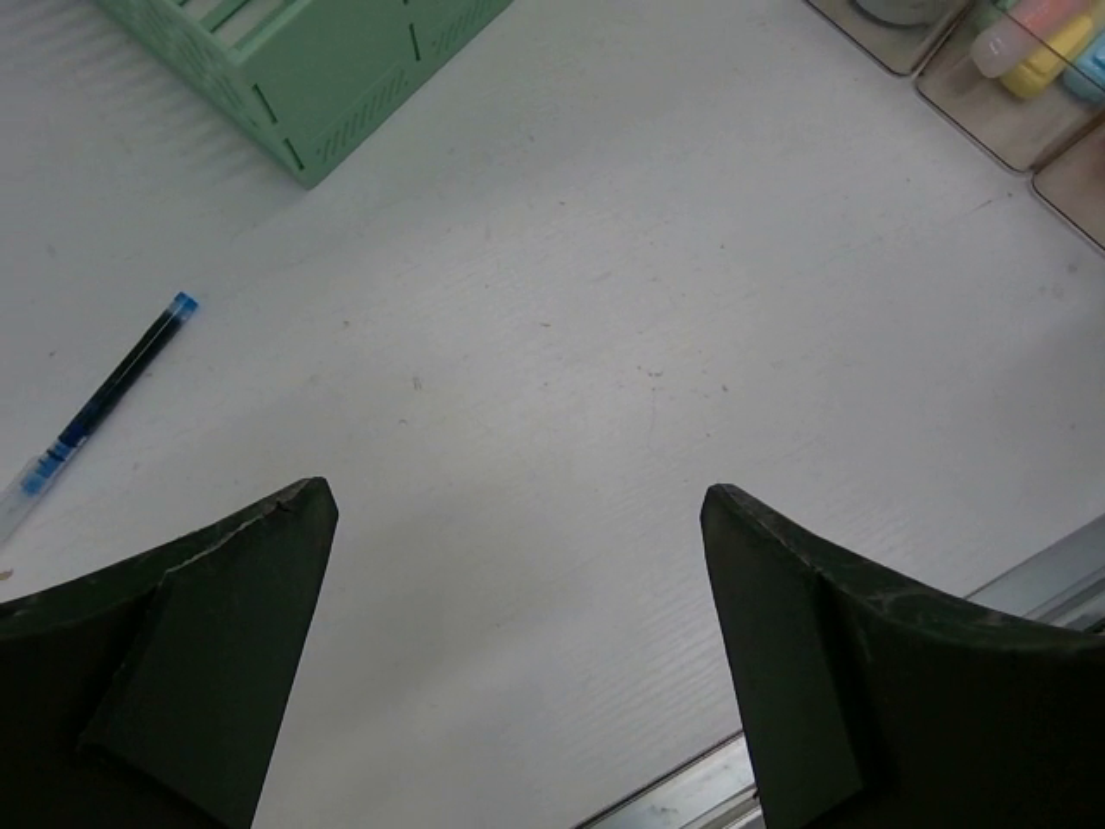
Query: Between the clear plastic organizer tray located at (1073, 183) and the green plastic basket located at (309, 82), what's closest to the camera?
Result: the green plastic basket
